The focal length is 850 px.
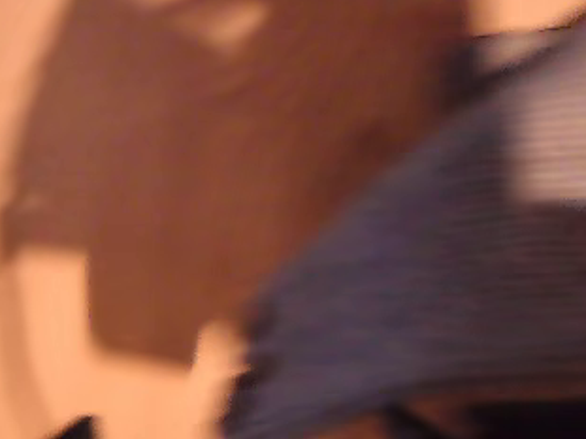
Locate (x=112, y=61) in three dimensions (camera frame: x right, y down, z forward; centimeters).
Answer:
(-4.7, -4.1, 22.0)

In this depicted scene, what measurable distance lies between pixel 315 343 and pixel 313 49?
7.8 centimetres

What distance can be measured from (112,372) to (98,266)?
0.03 meters

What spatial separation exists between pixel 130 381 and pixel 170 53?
0.294ft

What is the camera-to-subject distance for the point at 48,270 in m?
0.24

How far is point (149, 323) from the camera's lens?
22.7 centimetres

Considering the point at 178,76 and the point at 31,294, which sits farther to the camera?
the point at 31,294

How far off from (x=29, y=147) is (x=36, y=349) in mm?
59

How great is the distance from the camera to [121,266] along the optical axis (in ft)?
0.75

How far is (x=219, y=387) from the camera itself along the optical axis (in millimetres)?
222

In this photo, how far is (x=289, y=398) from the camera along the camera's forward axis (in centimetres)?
14.9

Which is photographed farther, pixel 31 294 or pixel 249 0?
pixel 31 294

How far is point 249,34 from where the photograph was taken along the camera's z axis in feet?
0.68

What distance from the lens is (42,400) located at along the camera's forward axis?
243 millimetres

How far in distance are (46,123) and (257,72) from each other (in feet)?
0.21

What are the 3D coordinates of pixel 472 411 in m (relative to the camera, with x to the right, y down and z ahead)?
(0.039, 0.042, 0.191)

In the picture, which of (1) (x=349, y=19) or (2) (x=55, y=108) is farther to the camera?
(2) (x=55, y=108)

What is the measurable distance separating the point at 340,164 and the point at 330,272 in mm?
48

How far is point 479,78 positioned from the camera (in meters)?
0.19

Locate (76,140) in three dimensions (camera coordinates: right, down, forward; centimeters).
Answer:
(-5.9, -2.2, 22.7)

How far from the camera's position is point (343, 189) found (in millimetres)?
203
